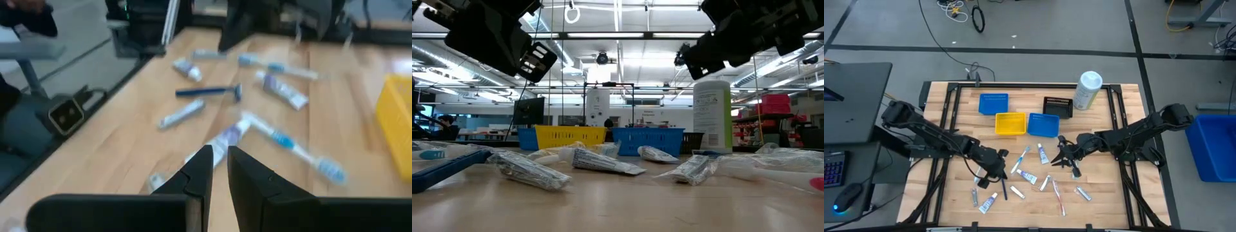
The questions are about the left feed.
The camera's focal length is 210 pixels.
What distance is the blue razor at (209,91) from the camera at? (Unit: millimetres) 369 millimetres
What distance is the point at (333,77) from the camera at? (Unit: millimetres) 393 millimetres
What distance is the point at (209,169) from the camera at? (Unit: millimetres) 77 millimetres
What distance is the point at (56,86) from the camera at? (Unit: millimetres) 1783 millimetres
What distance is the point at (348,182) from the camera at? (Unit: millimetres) 241 millimetres
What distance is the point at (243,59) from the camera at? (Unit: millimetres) 439 millimetres
